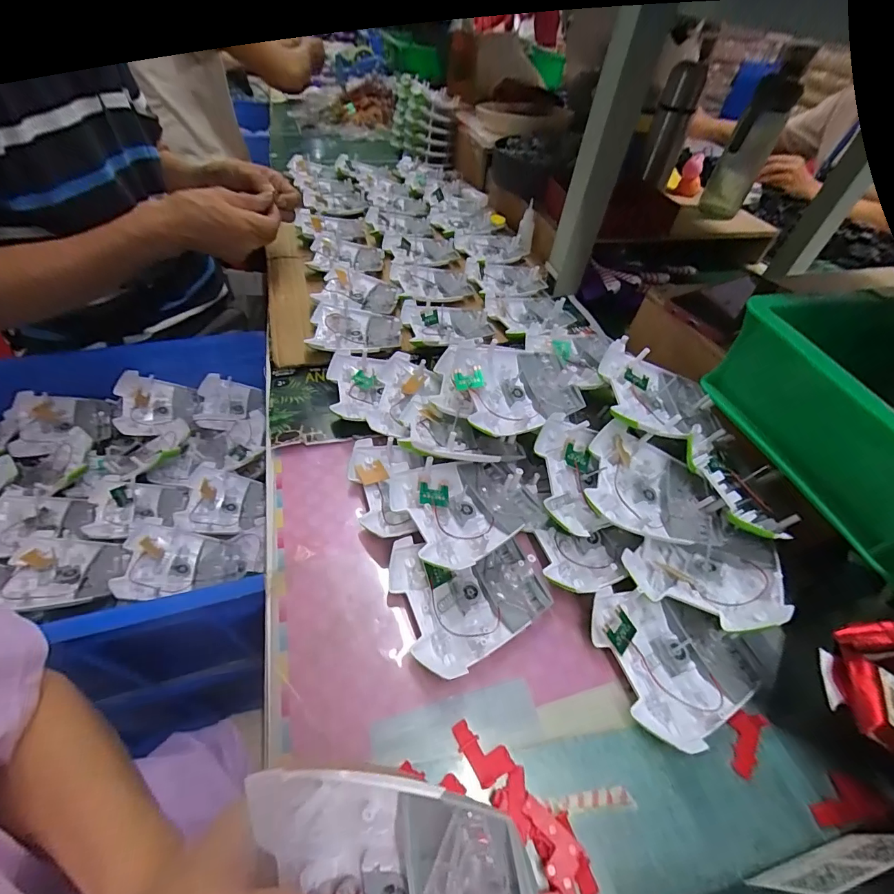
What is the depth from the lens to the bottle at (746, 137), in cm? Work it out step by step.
Edges: (783, 73), (703, 216)
True size across the view ≈ 27.1 cm
Apparent size = √((783 - 703)² + (216 - 73)²) = 164 px
Focal length ≈ 420 px
Depth = focal length · true size / apparent size = 420 · 27.1 / 164 = 69.4 cm
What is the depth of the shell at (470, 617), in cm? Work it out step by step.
Edges: (388, 591), (550, 591)
True size across the view ≈ 12.1 cm
Apparent size = 550 - 388 = 162 px
Depth = focal length · true size / apparent size = 420 · 12.1 / 162 = 31.4 cm
